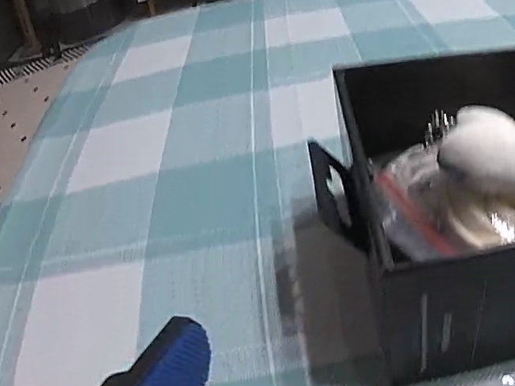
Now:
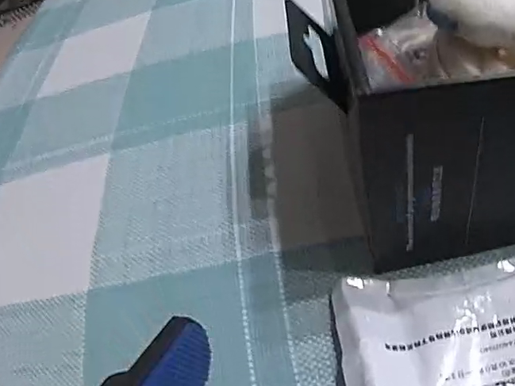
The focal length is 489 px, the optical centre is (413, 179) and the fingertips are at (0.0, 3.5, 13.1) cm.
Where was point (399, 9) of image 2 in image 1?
[410, 142]
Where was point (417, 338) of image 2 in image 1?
out of view
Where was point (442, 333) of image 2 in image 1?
out of view
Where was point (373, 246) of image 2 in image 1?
[390, 367]
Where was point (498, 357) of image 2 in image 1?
out of view
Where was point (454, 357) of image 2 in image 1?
out of view
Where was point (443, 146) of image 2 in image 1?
[452, 300]
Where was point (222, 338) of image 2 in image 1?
out of view
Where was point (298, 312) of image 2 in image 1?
out of view
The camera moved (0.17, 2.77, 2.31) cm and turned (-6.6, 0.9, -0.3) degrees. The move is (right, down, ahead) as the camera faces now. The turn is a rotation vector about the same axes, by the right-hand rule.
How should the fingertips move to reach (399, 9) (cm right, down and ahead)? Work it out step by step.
Match in image 1: (410, 142)
Lens distortion: too large to triangulate
Depth ≈ 20.6 cm
Right of the camera ≈ -0.6 cm
Down from the camera ≈ -7.5 cm
From the fingertips = (right, down, depth) − fingertips = (-0.6, -7.5, 20.6) − (0.0, 3.5, 13.1) = (-0.6, -11.0, 7.5) cm
Between the fingers? no
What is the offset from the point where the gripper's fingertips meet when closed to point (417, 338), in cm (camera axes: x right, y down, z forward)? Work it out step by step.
Match in image 1: out of view, so can't triangulate
Depth ≈ 13.7 cm
Right of the camera ≈ 0.1 cm
Down from the camera ≈ 4.7 cm
From the fingertips = (right, down, depth) − fingertips = (0.1, 4.7, 13.7) − (0.0, 3.5, 13.1) = (0.1, 1.2, 0.6) cm
Between the fingers? maybe
